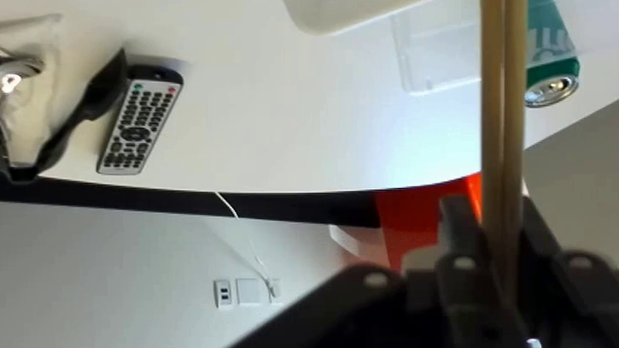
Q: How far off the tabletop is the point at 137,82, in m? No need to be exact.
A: 0.02m
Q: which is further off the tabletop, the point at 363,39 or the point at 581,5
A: The point at 581,5
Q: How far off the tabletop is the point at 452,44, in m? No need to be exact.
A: 0.08m
